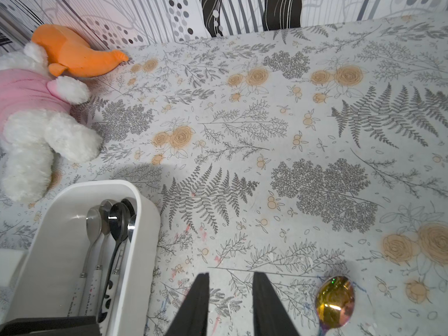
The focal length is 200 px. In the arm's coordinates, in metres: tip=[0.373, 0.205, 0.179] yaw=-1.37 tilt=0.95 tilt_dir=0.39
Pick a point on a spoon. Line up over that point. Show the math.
Spoon: at (335, 300)
Going straight down, the gripper lands at: (265, 279)
Error right in the image ≈ 0.070 m
Error up in the image ≈ -0.015 m
Image right, in the arm's axes = (cos(yaw), sin(yaw)) = (cos(-1.37), sin(-1.37)) = (0.199, -0.980)
Image up, in the arm's axes = (-sin(yaw), cos(yaw)) = (0.980, 0.199)
Move = error right · image right + error up · image up = 0.070 · (0.199, -0.980) + (-0.015) · (0.980, 0.199) = (-0.001, -0.072) m
Goal = tip + move = (0.373, 0.205) + (-0.001, -0.072) = (0.372, 0.133) m
Distance to move = √((-0.001)² + (-0.072)²) = 0.072 m
Lined up to begin with (within 0.02 m)? 0.072 ≥ 0.02, so no
